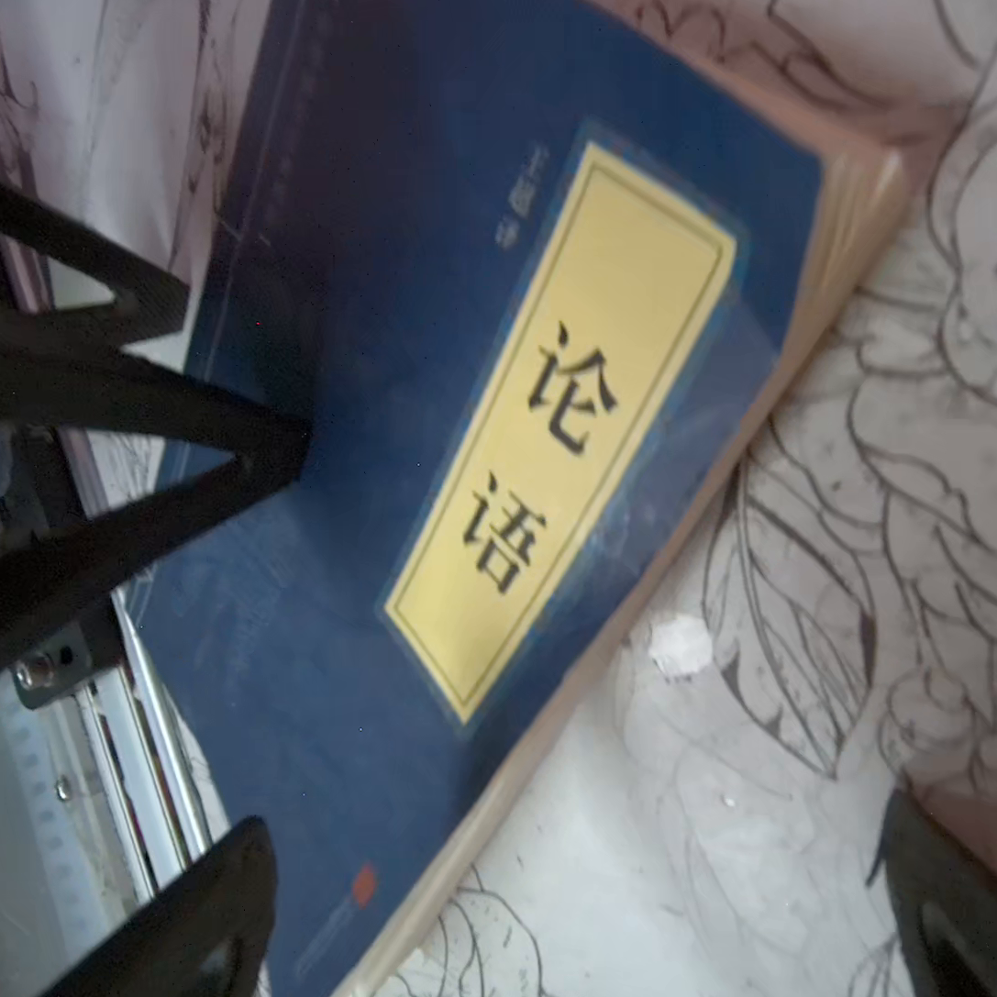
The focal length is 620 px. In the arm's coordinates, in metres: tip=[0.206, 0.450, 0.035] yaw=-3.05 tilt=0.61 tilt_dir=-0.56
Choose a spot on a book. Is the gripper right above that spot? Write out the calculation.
Book: pixel (548, 244)
Where the gripper would land: (638, 769)
Error right in the image ≈ -0.010 m
Error up in the image ≈ 0.088 m
Image right, in the arm's axes = (cos(yaw), sin(yaw)) = (cos(-3.05), sin(-3.05)) = (-0.996, -0.091)
Image up, in the arm's axes = (-sin(yaw), cos(yaw)) = (0.091, -0.996)
Move = error right × image right + error up × image up = -0.010 × (-0.996, -0.091) + 0.088 × (0.091, -0.996) = (0.018, -0.087) m
Target = tip + move = (0.206, 0.450) + (0.018, -0.087) = (0.224, 0.363) m
Length of the move = √(0.018² + (-0.087)²) = 0.089 m
Lined up (within 0.02 m)? 0.089 ≥ 0.02, so no
